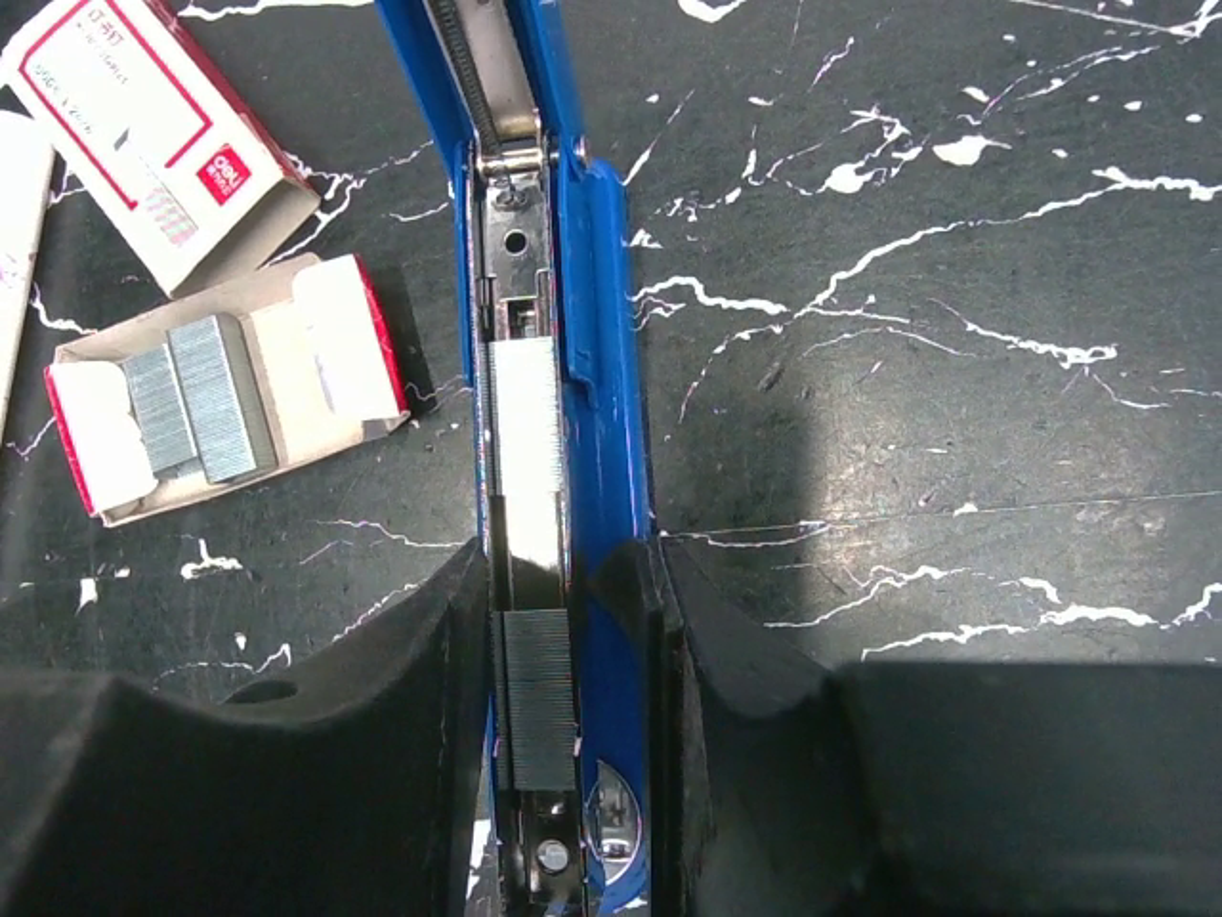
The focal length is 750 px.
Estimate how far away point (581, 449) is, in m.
0.131
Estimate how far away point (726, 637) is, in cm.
9.3
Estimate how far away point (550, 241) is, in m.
0.127
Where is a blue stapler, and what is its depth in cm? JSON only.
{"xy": [548, 348], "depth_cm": 12.6}
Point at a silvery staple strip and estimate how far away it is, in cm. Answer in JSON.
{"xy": [210, 352], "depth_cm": 16.4}
